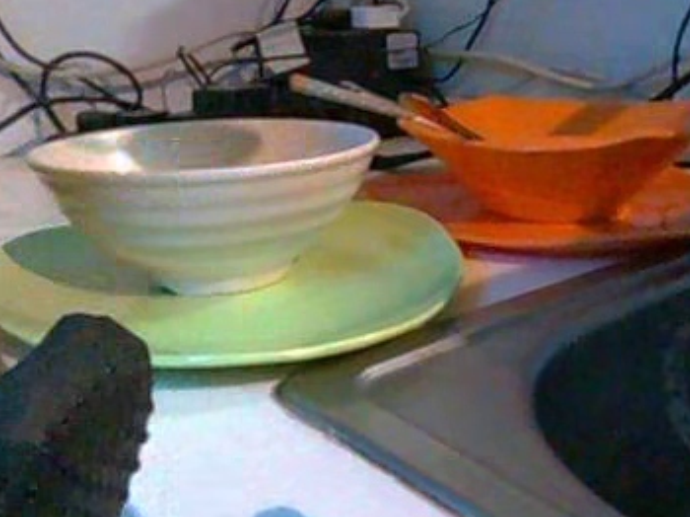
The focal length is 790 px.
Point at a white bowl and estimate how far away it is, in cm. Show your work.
Position in the image: (213, 204)
Opposite edges: (63, 212), (347, 202)
Size in pixels = sqrt((347 - 63)^2 + (212 - 202)^2) = 284 px
True size ≈ 11.7 cm
Depth = focal length * true size / size in pixels = 790 * 11.7 / 284 = 32.5 cm
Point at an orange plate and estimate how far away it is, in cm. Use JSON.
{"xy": [681, 208], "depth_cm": 46.7}
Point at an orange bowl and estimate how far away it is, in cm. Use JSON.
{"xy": [598, 164], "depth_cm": 41.5}
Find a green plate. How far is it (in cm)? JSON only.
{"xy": [379, 273], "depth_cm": 36.1}
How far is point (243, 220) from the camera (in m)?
0.311
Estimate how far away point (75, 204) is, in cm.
31.5
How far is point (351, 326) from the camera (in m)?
0.303
